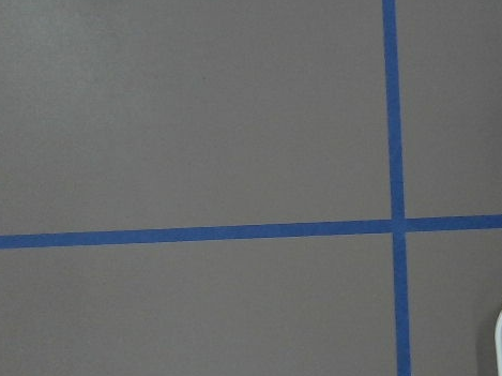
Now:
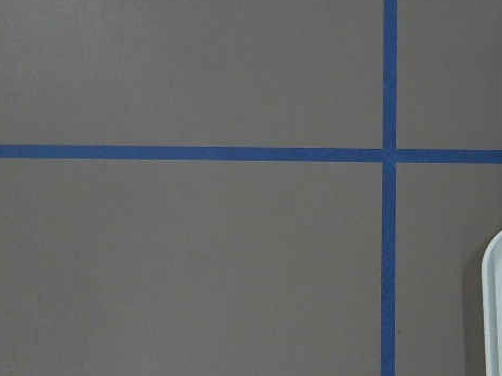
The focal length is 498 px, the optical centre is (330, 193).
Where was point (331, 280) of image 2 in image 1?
[346, 353]
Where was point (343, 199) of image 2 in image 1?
[354, 272]
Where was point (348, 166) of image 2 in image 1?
[357, 238]
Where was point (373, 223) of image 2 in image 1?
[385, 294]
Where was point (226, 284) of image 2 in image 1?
[241, 363]
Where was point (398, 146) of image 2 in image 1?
[407, 215]
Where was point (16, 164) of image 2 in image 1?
[24, 251]
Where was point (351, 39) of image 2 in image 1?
[354, 110]
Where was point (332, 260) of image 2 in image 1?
[346, 334]
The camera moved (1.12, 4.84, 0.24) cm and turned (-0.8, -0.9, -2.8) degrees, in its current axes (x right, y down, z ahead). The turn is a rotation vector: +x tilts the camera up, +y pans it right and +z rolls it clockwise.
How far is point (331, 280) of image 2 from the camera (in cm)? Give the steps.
Match in image 1: (346, 353)
Lens distortion: small
With the camera's turn undone = (346, 353) rotated by (0.8, 0.9, 2.8) degrees = (346, 346)
Parallax in y = 346 - 280 = 66 px
Pixels from centre = 346 - 193 = 153 px
Depth = (focal length * move down - pixels from centre * move ahead) / parallax = (498 * 4.84 - 153 * 0.24) / 66 = (2410.32 - 36.72) / 66 = 2373.6 / 66 = 36.0 cm
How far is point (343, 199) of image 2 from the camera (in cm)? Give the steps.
Match in image 1: (354, 272)
Lens distortion: small
With the camera's turn undone = (354, 272) rotated by (0.8, 0.9, 2.8) degrees = (358, 266)
Parallax in y = 266 - 199 = 67 px
Pixels from centre = 266 - 193 = 73 px
Depth = (focal length * move down - pixels from centre * move ahead) / parallax = (498 * 4.84 - 73 * 0.24) / 67 = (2410.32 - 17.52) / 67 = 2392.8 / 67 = 35.7 cm
